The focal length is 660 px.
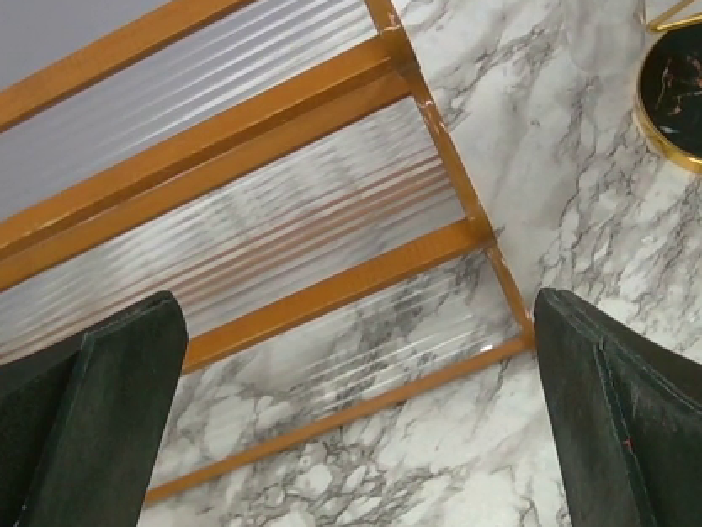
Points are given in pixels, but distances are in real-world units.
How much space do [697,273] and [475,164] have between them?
0.205 metres

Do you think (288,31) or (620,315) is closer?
(288,31)

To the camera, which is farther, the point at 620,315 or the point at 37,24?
the point at 37,24

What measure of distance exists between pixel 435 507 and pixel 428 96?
0.998ft

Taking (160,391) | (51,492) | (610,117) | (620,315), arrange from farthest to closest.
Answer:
1. (610,117)
2. (620,315)
3. (160,391)
4. (51,492)

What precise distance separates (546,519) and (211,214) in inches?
16.30

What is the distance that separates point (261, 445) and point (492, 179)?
298mm

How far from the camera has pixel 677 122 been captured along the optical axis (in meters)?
0.512

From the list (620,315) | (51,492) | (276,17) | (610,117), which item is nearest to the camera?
(51,492)

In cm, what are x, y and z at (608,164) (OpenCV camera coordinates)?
(21.8, -8.4, 54.2)

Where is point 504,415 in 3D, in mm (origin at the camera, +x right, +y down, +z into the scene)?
(118, 116, 508)

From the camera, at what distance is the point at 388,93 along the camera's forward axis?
0.441m

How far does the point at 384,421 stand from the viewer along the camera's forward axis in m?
0.539

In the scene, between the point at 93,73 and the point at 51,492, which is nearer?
the point at 51,492

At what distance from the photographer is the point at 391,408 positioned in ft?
1.775

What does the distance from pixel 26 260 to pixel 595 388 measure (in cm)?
49.6

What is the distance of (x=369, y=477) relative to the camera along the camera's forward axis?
53.0 cm

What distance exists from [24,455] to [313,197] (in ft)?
1.819

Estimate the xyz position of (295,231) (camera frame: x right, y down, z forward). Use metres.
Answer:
(-0.052, -0.031, 0.630)

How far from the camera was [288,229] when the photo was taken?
63.4 cm

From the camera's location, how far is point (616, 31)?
439 millimetres

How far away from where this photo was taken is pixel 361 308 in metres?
0.579

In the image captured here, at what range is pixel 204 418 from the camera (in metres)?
0.598
